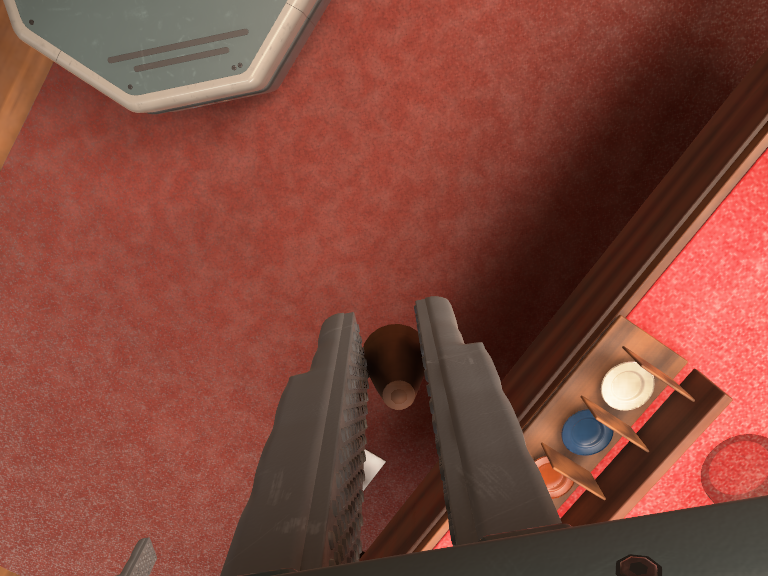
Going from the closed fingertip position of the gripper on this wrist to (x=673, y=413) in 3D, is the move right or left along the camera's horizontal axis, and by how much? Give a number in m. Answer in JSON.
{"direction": "right", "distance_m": 0.302}

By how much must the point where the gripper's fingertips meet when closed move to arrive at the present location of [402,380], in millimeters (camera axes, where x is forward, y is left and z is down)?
(-21, -3, 11)

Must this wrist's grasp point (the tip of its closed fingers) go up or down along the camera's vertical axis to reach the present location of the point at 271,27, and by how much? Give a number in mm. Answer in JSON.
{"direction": "up", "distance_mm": 459}

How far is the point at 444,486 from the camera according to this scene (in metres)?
0.11

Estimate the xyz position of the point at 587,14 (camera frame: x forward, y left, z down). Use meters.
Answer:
(1.287, -0.426, -0.573)

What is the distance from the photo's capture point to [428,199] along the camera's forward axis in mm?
1397

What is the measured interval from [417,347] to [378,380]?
0.067ft

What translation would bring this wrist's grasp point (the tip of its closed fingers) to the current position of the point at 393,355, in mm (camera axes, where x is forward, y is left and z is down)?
(-10, -1, 5)

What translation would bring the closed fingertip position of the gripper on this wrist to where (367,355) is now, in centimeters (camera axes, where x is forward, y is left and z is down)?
(0.2, 0.8, 0.6)

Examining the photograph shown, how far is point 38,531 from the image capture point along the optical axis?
1.64 meters

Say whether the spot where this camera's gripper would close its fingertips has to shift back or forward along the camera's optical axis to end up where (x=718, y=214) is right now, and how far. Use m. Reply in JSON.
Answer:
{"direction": "forward", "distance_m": 0.436}

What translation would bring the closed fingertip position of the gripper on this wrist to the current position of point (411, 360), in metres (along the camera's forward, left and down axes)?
(-0.010, -0.006, 0.006)

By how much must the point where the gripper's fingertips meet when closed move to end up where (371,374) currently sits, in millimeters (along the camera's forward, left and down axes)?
(-6, 7, 11)

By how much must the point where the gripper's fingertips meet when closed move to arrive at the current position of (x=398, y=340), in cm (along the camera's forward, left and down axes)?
(-0.3, -0.2, 0.0)

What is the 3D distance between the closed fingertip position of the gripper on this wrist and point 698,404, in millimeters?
531

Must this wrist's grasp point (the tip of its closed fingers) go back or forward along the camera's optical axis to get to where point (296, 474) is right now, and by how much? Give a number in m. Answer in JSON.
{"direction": "back", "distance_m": 0.092}

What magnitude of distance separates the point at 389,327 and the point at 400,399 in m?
0.03

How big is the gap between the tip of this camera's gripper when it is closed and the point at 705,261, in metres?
0.57

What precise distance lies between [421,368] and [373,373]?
16 mm

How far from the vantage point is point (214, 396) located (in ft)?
5.04
